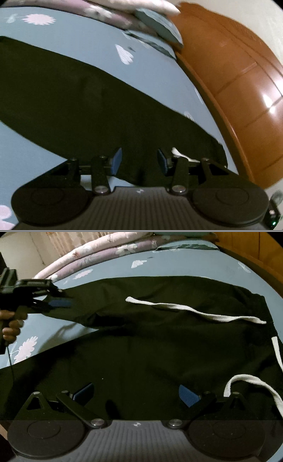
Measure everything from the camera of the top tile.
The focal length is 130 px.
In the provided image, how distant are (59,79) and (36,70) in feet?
0.200

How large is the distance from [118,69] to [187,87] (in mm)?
446

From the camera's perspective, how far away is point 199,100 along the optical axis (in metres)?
0.671

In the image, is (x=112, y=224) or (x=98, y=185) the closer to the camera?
(x=112, y=224)

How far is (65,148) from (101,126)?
0.076 m

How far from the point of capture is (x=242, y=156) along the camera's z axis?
0.485 m

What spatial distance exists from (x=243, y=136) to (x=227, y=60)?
465mm

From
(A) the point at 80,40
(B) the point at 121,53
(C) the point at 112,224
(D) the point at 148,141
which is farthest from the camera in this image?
(B) the point at 121,53

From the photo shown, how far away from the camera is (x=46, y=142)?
0.492 ft

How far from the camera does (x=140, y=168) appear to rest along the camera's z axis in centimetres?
21.4

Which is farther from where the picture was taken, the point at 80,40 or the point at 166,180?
the point at 80,40

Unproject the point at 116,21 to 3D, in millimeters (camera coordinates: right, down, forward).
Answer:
(-136, -571, 606)

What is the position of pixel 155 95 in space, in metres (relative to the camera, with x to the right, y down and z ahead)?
(0.051, -0.070, 0.397)

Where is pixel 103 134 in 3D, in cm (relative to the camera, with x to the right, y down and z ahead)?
(-5.9, 2.7, 21.3)

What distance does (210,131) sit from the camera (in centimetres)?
52.2

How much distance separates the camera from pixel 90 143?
19.1cm

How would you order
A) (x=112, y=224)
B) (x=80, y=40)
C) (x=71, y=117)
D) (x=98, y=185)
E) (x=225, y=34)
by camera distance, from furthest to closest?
(x=225, y=34), (x=80, y=40), (x=71, y=117), (x=98, y=185), (x=112, y=224)

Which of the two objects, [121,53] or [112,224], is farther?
[121,53]

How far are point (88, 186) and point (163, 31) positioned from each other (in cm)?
91.0

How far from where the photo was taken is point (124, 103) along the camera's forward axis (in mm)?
286

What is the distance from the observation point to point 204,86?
2.341 ft

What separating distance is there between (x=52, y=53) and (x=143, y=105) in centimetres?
26.3

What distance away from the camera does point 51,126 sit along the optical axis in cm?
16.5
